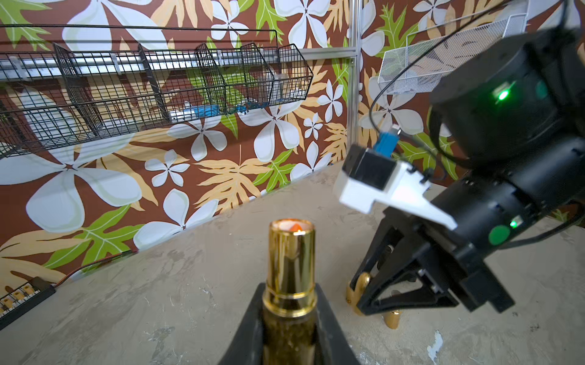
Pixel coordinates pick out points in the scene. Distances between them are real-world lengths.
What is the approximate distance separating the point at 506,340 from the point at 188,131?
697 mm

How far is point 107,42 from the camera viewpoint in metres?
0.40

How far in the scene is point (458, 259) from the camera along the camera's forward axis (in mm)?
138

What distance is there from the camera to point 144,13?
1.392 ft

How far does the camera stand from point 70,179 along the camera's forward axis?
0.43m

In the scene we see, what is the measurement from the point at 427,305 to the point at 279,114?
613mm

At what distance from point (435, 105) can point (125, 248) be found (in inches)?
27.06

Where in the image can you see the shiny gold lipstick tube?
(291, 252)

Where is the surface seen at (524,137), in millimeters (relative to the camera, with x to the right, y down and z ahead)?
(157, -27, 138)

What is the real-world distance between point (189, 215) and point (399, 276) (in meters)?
0.58

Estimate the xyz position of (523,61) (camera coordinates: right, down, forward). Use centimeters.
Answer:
(14.6, -6.9, 12.8)

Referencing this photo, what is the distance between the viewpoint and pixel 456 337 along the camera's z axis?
28.5 cm

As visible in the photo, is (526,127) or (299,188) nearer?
(526,127)

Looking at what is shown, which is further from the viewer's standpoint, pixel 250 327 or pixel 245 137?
pixel 245 137

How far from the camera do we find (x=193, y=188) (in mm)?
585

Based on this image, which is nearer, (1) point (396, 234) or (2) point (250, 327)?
(2) point (250, 327)

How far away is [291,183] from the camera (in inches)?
29.19

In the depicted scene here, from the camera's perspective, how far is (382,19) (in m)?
0.68
